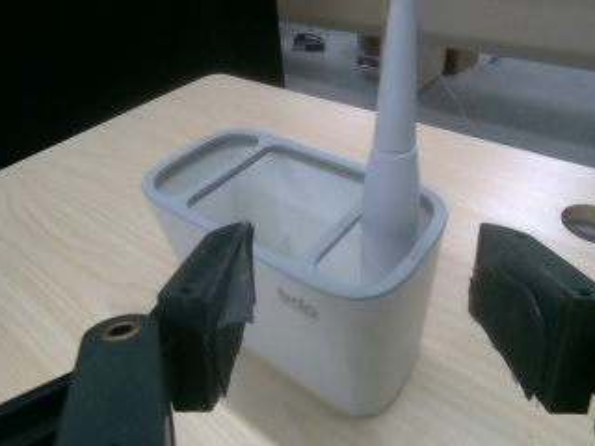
The picture puts the spot at x=194, y=240 at a depth of 7.8 inches.
As for the spot at x=272, y=339 and the spot at x=77, y=149, the farther away is the spot at x=77, y=149.
Between the spot at x=77, y=149 and the spot at x=272, y=339, the distance is 15.7 inches.
